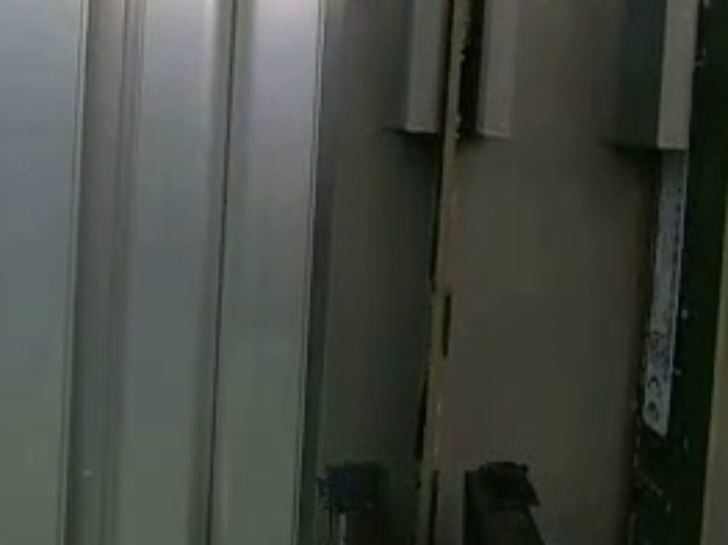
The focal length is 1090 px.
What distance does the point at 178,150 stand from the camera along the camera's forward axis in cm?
18.1

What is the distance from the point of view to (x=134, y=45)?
0.589ft

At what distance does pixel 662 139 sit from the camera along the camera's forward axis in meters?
0.158

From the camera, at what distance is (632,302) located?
0.593ft

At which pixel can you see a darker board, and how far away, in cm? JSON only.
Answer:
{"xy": [671, 283], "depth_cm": 16.8}

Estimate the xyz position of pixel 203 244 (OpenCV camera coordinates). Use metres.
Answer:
(-0.027, -0.005, 0.184)

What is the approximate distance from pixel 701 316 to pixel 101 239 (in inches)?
3.80

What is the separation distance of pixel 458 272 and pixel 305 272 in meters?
0.025

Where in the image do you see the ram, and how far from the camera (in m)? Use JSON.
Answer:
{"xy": [438, 255], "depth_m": 0.161}

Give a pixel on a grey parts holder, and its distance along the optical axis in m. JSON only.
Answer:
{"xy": [554, 283], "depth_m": 0.180}

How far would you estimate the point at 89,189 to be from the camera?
0.182m

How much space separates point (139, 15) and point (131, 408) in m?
0.066

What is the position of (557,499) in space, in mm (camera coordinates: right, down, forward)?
(32, 37, 185)

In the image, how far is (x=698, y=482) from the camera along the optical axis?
0.528 feet

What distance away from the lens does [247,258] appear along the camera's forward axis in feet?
0.604

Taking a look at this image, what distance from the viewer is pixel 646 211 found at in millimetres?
178

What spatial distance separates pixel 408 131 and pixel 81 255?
2.30 inches
